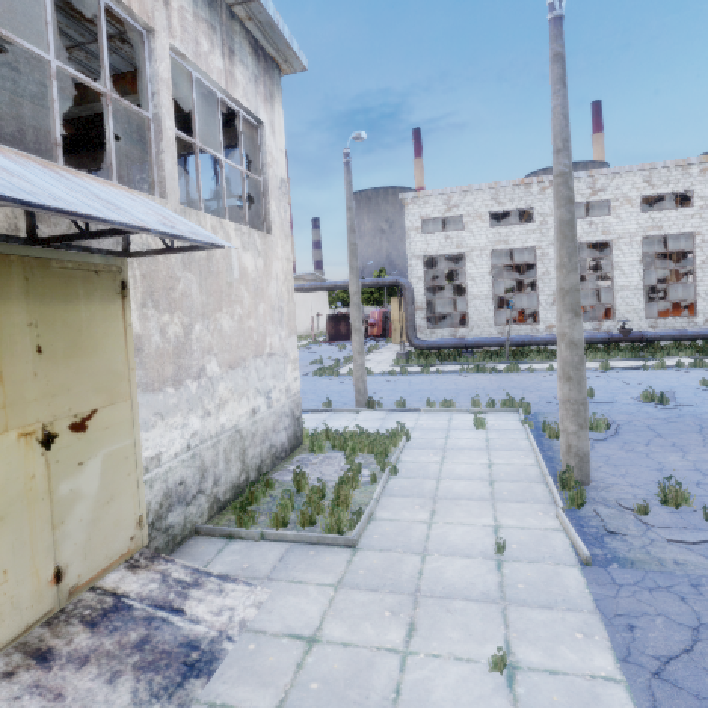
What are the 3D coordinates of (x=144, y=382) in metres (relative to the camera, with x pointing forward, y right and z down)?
(6.78, -2.99, 0.39)

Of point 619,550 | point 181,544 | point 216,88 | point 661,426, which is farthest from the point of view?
point 661,426

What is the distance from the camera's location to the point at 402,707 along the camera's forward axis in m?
4.45

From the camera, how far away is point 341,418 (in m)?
15.7

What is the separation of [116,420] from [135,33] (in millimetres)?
9180

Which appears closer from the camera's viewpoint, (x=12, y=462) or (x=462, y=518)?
(x=12, y=462)

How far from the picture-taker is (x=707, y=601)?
5.73m

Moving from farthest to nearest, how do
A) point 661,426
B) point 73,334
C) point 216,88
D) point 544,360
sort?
point 544,360 → point 661,426 → point 216,88 → point 73,334

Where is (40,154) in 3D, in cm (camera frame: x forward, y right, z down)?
(1018, -695, -442)

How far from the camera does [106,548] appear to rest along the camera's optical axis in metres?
6.05

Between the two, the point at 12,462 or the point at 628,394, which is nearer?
the point at 12,462

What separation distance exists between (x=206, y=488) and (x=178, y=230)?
486 cm

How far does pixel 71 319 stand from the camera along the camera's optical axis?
5.52 meters

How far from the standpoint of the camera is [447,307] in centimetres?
7448

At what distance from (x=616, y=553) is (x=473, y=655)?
2.99 metres

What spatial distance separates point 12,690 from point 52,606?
96cm

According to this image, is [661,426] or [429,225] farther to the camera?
[429,225]

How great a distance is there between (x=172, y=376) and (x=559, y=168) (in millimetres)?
7668

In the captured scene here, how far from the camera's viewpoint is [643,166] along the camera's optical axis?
29.7 m

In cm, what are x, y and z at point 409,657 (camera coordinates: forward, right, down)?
(505, 54, 301)

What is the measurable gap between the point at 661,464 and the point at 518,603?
614cm

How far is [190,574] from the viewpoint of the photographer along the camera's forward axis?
20.8ft

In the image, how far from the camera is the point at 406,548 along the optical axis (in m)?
7.21
